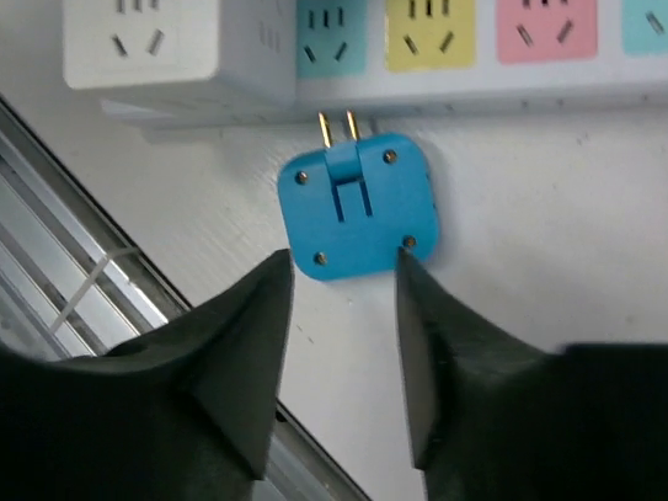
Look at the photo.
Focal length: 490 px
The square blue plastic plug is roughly 6.4 cm across.
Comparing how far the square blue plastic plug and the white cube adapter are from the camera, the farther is the square blue plastic plug.
